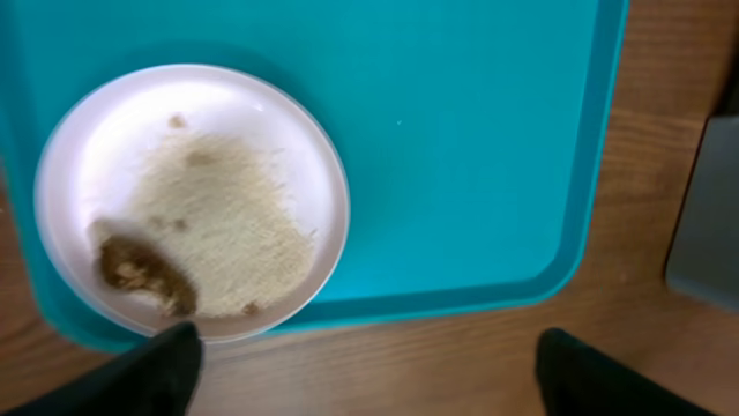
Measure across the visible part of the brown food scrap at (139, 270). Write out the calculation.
True size ≈ 6.5 cm
Edge pixels: (101, 250), (195, 299)
Size in pixels = √((195 − 101)² + (299 − 250)²) = 106 px
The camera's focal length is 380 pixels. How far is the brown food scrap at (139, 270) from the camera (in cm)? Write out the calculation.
Depth = focal length × true size / size in pixels = 380 × 6.5 / 106 = 23.3 cm
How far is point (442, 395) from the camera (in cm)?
35.8
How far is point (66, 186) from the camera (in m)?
0.223
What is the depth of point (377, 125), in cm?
26.9
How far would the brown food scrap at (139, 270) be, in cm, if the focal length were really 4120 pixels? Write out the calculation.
Depth = focal length × true size / size in pixels = 4120 × 6.5 / 106 = 252.6 cm
